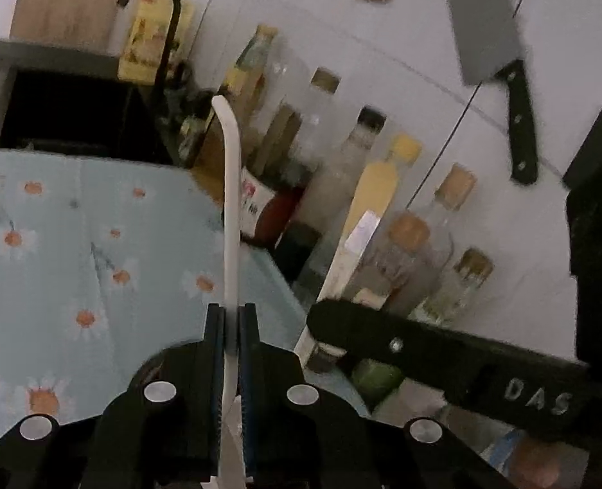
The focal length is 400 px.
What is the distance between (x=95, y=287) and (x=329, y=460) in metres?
0.381

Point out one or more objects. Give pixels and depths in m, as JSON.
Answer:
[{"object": "black faucet", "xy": [177, 15], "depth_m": 0.739}, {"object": "cleaver", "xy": [489, 33], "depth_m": 0.355}, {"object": "white spoon", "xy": [232, 200], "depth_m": 0.147}, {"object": "daisy-print cloth", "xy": [8, 251], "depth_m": 0.342}, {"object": "dark sink", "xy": [78, 116], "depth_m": 0.833}]

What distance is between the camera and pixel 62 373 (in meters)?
0.287

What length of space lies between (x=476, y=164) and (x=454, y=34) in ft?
0.515

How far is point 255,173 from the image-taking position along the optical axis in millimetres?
522

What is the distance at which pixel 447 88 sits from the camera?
1.375 ft

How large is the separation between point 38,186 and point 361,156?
1.380ft

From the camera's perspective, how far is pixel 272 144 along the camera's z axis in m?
0.499

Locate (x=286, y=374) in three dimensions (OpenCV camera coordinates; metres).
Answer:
(-0.003, 0.032, 0.093)

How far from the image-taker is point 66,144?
0.832 metres

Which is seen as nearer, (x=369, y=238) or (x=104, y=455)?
(x=104, y=455)

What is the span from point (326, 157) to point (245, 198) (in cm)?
12.7

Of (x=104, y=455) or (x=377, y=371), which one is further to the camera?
(x=377, y=371)

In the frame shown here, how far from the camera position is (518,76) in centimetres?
33.3

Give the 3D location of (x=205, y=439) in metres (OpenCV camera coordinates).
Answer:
(-0.018, 0.040, 0.072)

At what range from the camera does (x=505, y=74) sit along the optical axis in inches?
13.61

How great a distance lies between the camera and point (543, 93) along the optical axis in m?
0.329

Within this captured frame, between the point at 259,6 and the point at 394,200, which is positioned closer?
the point at 394,200
